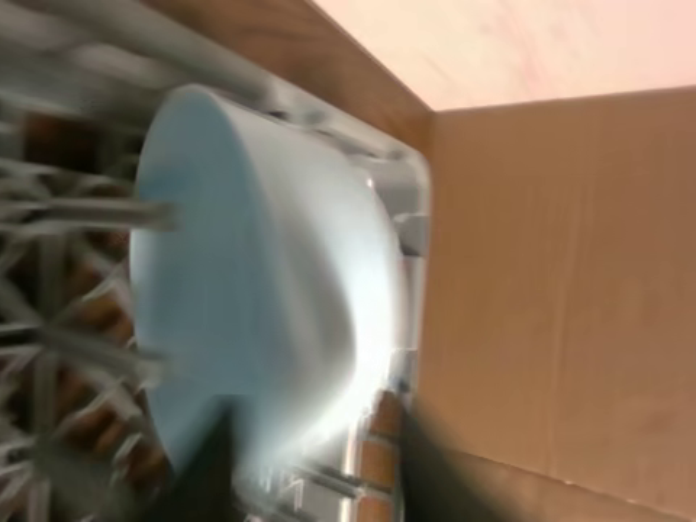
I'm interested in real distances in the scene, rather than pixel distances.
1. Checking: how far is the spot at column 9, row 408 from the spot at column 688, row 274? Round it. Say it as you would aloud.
Fifty-three centimetres.
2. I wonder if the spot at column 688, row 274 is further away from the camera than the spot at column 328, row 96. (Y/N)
Y.
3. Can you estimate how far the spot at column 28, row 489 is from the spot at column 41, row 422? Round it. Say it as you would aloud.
Three centimetres.
